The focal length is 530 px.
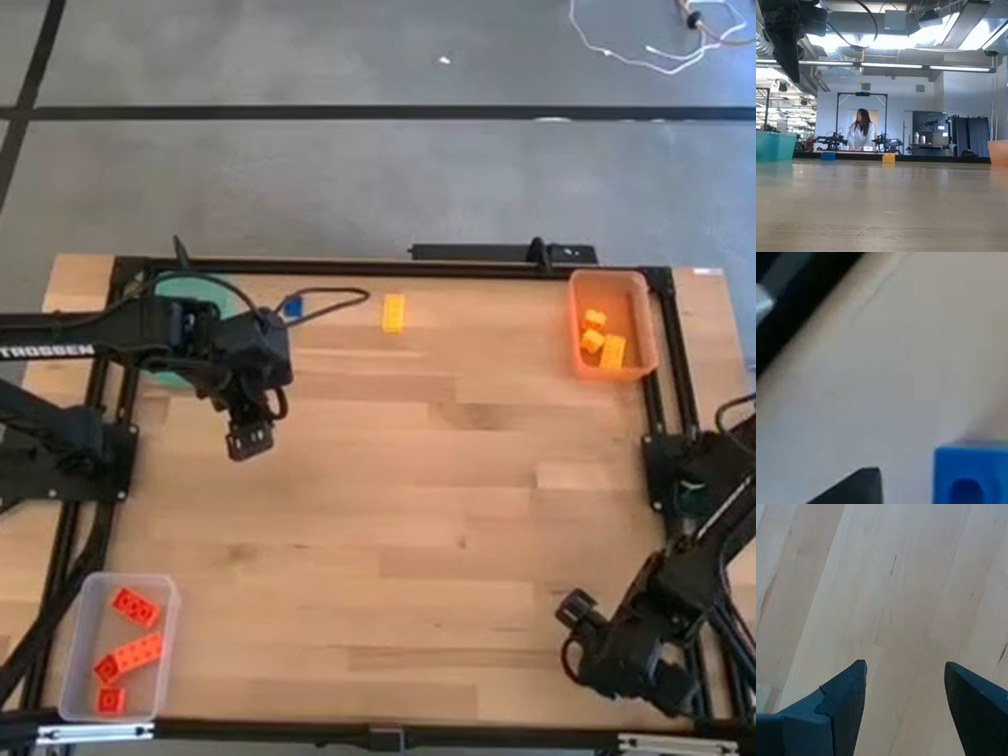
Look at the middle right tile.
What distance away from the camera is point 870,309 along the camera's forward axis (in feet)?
0.44

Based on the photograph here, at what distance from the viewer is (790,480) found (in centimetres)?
14.3

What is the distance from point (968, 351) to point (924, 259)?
26mm

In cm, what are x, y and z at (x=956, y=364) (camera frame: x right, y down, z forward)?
(1.8, -0.3, 12.5)

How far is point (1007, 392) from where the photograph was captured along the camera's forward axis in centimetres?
11.9

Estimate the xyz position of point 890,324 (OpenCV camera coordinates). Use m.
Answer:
(0.003, -0.013, 0.133)

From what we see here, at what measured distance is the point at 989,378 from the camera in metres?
0.12

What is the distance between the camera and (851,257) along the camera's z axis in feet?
0.44

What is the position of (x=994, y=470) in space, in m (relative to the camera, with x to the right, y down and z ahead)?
(0.021, 0.017, 0.094)

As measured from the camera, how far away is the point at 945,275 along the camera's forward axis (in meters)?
0.13

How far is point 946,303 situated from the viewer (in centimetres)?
12.7

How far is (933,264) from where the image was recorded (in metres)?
0.13

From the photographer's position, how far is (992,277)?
12.2 centimetres
